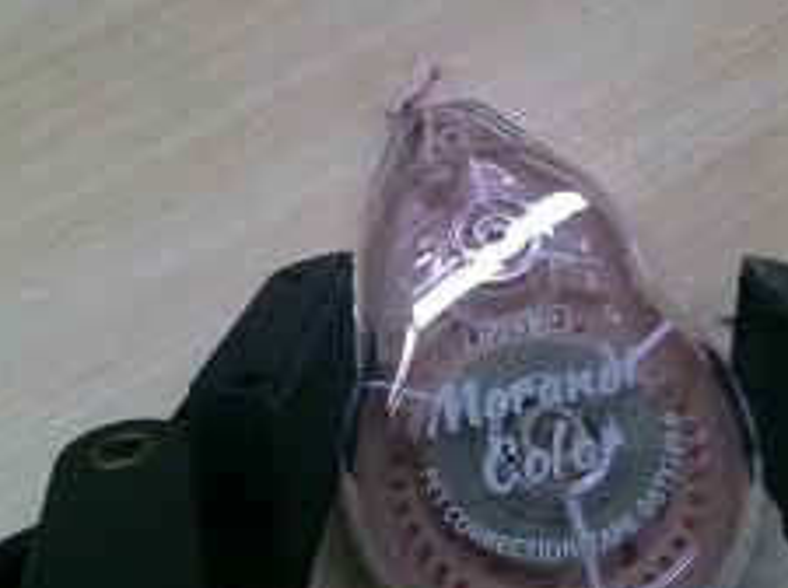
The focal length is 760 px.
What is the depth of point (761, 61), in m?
0.14
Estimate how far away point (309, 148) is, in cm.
13.1
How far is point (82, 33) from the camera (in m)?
0.14
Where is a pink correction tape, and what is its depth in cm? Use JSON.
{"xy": [551, 474], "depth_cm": 7.9}
